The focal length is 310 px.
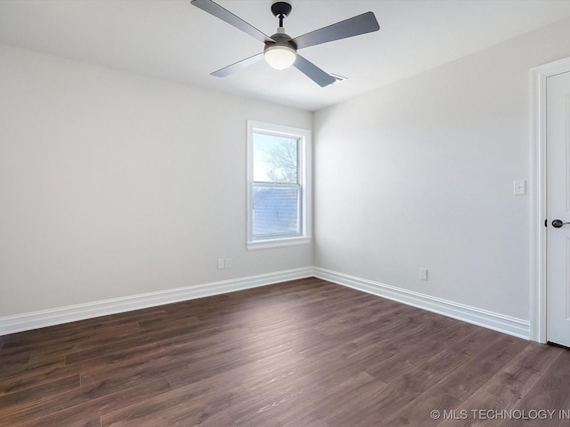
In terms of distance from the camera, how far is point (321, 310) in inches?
129

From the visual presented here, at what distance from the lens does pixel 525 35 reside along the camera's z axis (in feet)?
8.28

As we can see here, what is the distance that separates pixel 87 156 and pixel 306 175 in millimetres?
2810

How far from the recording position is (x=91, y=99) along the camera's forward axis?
3.14 m

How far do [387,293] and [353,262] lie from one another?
2.09 ft

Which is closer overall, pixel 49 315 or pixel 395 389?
pixel 395 389

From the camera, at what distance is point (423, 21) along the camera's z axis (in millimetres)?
2353

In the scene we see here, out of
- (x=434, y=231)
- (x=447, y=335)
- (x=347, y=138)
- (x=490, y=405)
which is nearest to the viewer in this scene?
(x=490, y=405)

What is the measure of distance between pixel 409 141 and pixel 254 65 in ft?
6.13

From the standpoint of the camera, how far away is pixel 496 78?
8.88ft

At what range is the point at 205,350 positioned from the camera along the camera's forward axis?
242 cm

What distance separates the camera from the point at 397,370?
2085mm

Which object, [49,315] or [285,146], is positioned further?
[285,146]

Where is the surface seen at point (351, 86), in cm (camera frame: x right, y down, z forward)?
(81, -154, 372)

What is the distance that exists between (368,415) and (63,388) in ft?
6.05

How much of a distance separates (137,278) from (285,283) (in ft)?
6.26

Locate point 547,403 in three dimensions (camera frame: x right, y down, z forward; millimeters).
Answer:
(1494, 1081, 1726)

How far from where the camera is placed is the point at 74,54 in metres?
2.94

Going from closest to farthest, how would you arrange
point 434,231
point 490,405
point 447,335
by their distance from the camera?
point 490,405
point 447,335
point 434,231

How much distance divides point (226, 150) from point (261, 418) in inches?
121

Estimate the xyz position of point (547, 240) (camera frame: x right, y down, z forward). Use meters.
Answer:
(2.11, 0.22, 2.44)

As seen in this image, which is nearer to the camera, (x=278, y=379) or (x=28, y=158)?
(x=278, y=379)

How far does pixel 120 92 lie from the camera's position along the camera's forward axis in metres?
3.29
